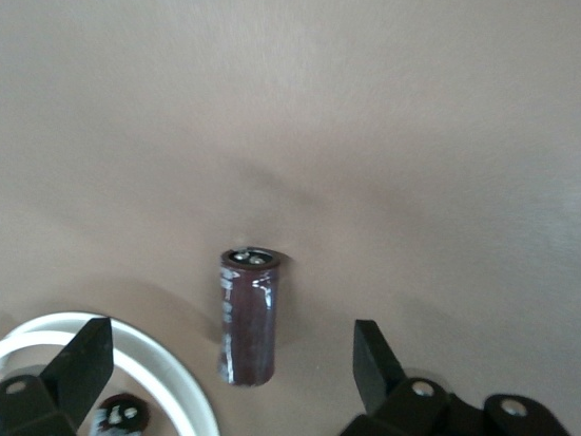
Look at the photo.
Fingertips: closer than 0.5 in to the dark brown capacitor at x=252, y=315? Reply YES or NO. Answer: NO
